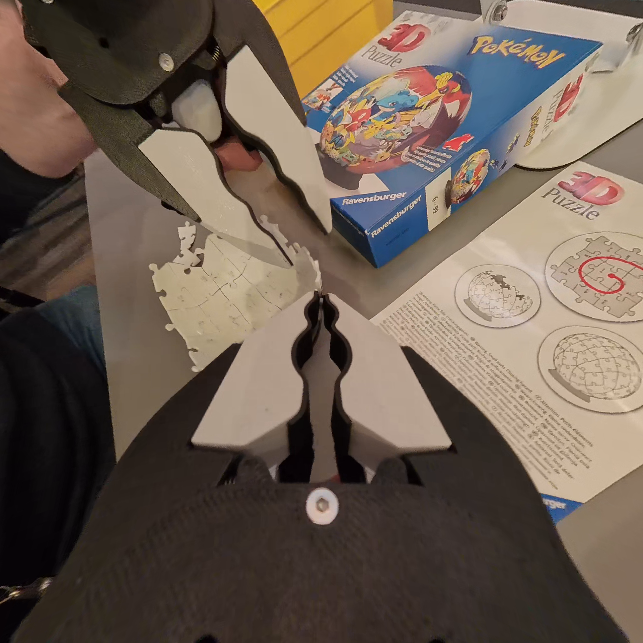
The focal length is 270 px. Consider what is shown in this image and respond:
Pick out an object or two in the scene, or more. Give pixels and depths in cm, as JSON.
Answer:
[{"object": "yellow block", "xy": [330, 34], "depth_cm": 31.1}, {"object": "white rounded board", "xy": [591, 104], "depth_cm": 21.6}]

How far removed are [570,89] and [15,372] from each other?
0.518 m

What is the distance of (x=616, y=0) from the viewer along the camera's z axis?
25.4 cm

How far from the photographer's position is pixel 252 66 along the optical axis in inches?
5.06

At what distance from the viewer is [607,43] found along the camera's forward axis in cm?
23.1

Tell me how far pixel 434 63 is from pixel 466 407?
0.940ft

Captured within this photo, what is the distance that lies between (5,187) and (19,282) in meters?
2.649

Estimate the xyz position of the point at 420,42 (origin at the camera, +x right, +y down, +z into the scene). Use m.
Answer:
(0.089, -0.250, 0.242)

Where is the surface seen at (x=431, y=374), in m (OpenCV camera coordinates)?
(0.034, 0.016, 0.084)

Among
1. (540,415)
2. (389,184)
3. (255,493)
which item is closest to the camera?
(255,493)

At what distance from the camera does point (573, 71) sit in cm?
17.6

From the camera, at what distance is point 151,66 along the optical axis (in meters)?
0.117

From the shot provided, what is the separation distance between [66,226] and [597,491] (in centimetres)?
299.0

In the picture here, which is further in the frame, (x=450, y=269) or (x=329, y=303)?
(x=450, y=269)

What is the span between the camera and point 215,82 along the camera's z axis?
139 millimetres

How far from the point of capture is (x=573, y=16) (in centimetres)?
26.0

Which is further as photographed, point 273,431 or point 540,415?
point 540,415

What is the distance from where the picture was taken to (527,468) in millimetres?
145
